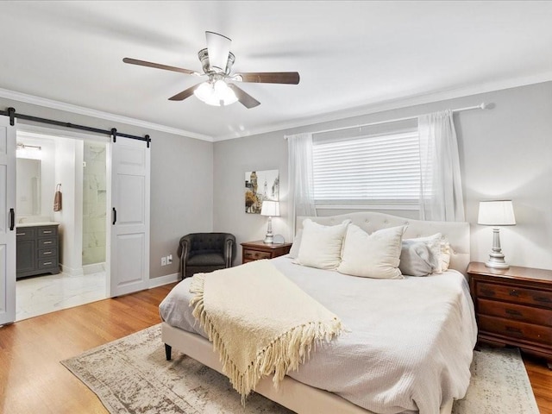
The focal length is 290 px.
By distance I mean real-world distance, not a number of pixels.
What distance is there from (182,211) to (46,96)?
2.34 metres

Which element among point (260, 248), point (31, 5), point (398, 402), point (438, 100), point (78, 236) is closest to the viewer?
point (398, 402)

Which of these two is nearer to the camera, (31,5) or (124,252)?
(31,5)

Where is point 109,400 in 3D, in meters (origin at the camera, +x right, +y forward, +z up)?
(-1.11, 1.90, -1.28)

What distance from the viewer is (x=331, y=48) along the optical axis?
2.21 meters

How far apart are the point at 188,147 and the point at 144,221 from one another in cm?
148

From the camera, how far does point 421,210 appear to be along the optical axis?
10.4ft

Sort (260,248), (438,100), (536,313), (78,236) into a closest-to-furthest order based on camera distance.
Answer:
1. (536,313)
2. (438,100)
3. (260,248)
4. (78,236)

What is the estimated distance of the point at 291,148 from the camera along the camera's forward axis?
4.14 m

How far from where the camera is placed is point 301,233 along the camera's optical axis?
3.57m

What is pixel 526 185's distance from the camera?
2693 millimetres

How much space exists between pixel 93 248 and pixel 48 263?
0.71 metres

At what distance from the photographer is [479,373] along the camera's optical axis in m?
2.23

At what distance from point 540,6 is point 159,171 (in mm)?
4502

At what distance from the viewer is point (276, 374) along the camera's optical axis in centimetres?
155

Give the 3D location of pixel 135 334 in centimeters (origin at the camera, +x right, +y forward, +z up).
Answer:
(-141, 288, -128)

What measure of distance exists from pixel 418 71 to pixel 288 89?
4.04 feet

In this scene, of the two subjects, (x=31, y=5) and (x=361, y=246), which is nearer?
(x=31, y=5)

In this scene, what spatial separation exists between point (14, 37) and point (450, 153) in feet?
12.7

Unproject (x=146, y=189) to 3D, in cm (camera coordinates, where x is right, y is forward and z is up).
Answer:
(-194, 427, 26)

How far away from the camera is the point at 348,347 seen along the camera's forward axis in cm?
142

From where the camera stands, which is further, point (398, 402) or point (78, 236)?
point (78, 236)

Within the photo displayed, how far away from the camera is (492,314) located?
8.20 feet
